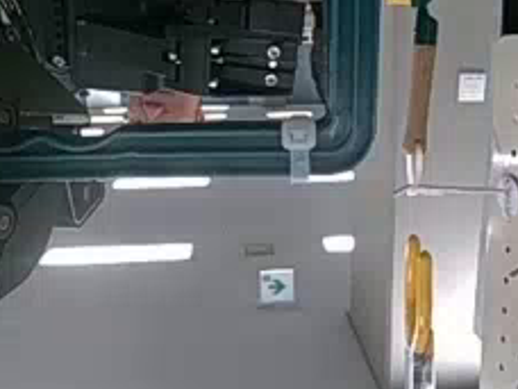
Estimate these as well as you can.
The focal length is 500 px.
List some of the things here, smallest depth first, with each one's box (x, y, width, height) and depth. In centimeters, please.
yellow handled tool: [404, 234, 30, 121]; 40.9 cm
ceiling light: [323, 234, 34, 19]; 358.8 cm
ceiling light: [41, 243, 152, 23]; 368.9 cm

